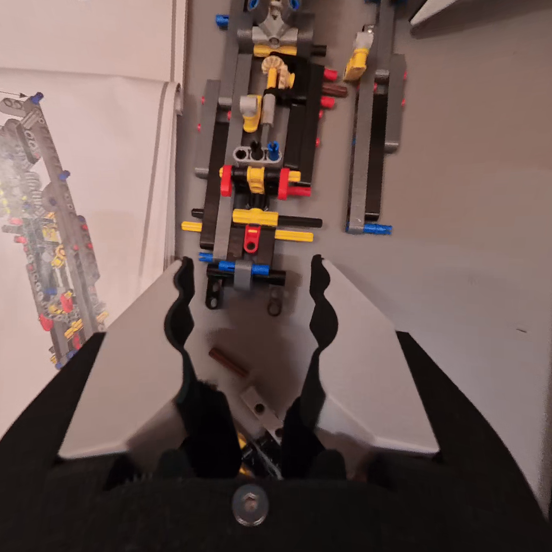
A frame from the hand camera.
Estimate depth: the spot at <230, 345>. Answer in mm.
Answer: 161 millimeters
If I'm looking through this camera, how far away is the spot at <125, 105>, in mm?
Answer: 159 millimeters
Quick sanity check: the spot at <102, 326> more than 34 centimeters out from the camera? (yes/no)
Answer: No
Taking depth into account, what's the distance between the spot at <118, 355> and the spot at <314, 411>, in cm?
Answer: 5.5 centimeters
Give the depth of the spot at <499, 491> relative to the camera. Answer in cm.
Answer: 5.6 centimeters
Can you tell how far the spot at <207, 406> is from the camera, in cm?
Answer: 15.3 centimeters
